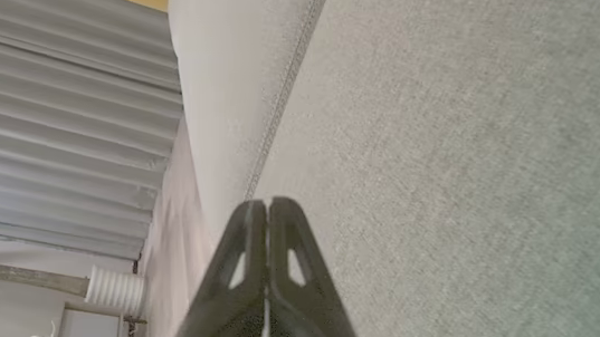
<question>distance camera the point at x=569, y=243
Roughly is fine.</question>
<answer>15 centimetres.</answer>
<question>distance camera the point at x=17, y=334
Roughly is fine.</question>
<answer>317 centimetres.</answer>
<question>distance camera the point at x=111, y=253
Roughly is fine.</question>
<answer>414 centimetres.</answer>
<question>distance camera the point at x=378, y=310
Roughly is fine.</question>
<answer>22 centimetres.</answer>
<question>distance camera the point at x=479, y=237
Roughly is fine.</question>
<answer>18 centimetres.</answer>
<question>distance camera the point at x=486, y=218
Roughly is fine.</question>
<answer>18 centimetres.</answer>
